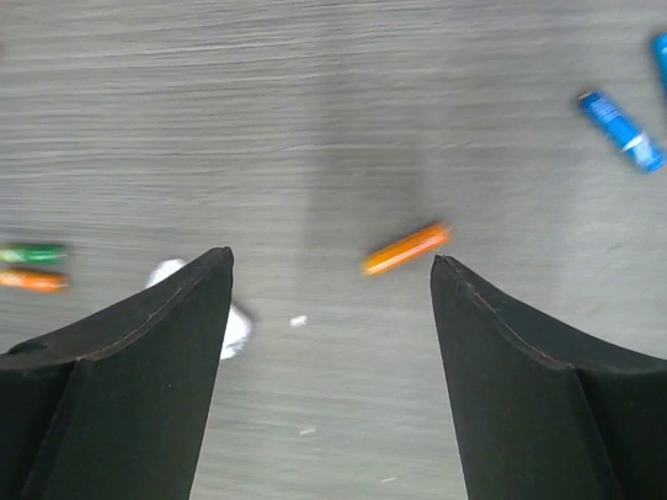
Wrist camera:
* **TCP to the blue battery at column 601, row 108 along tool axis:** 8 centimeters
* **sideways offset of the blue battery at column 601, row 108 from fingertips:** Right: 11 centimeters
* **the orange battery at column 433, row 235 L-R distance from jaws:** Right: 5 centimeters
